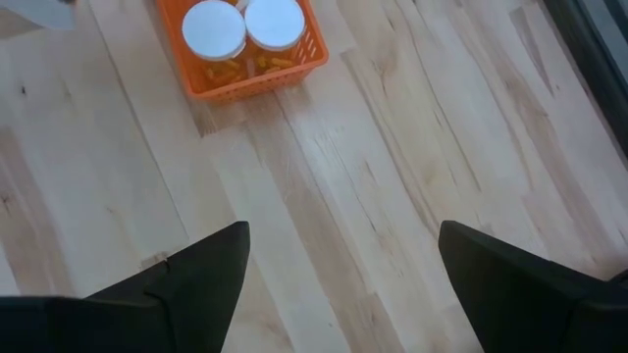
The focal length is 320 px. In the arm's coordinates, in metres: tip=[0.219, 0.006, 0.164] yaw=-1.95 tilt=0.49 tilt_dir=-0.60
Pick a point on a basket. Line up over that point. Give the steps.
Basket: at (245, 68)
Spot straight below the gripper: (302, 223)
Gap right in the picture ≈ -0.053 m
Gap up in the picture ≈ 0.136 m
Picture right, in the arm's axes = (cos(yaw), sin(yaw)) = (cos(-1.95), sin(-1.95)) = (-0.370, -0.929)
Picture up, in the arm's axes = (-sin(yaw), cos(yaw)) = (0.929, -0.370)
Move = gap right · picture right + gap up · picture up = -0.053 · (-0.370, -0.929) + 0.136 · (0.929, -0.370) = (0.146, -0.001) m
Target = tip + move = (0.219, 0.006) + (0.146, -0.001) = (0.365, 0.005) m
Length of the move = √(0.146² + (-0.001)²) = 0.146 m
Lined up before the move (within 0.02 m)? 0.146 ≥ 0.02, so no
